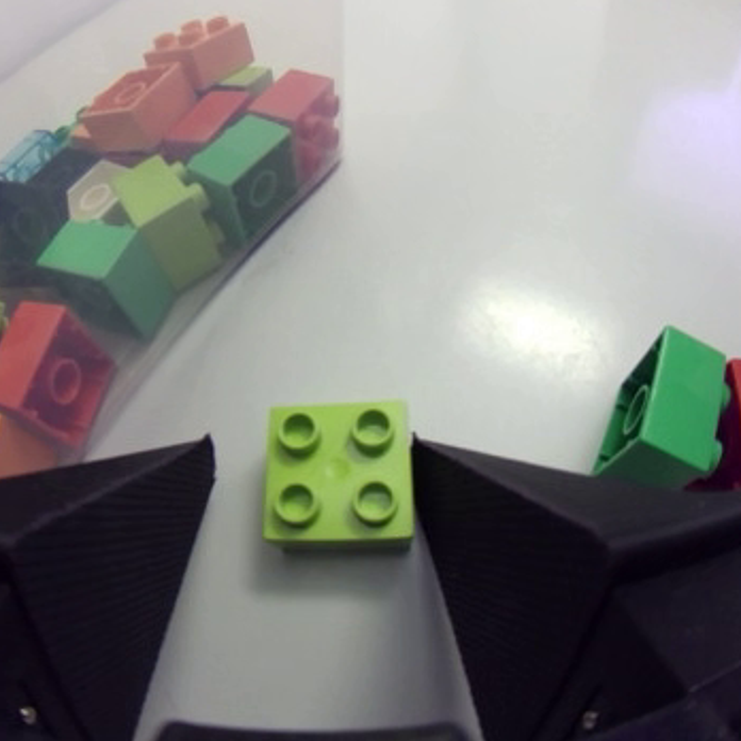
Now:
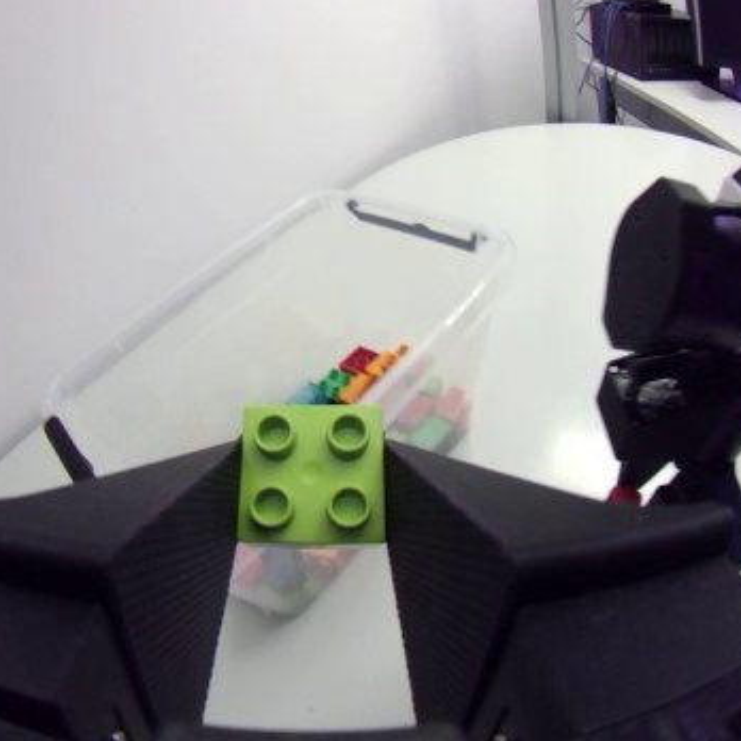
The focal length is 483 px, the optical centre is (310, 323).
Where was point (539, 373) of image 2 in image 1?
[474, 83]
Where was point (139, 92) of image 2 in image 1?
out of view
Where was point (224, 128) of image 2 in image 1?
out of view
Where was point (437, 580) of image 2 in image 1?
on the gripper
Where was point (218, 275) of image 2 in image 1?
out of view
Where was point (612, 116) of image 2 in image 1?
out of view
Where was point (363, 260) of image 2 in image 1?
out of view
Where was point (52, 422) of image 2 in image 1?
out of view
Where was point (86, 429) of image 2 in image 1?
out of view
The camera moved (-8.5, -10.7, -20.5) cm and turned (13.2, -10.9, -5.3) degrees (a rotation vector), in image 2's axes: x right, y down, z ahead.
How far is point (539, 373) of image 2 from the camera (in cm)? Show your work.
Same point in image 1: (474, 83)
Lens distortion: too large to triangulate
Estimated depth ≈ 41.2 cm
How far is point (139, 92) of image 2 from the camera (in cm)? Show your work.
Same point in image 1: out of view, so can't triangulate
Estimated depth ≈ 49.9 cm
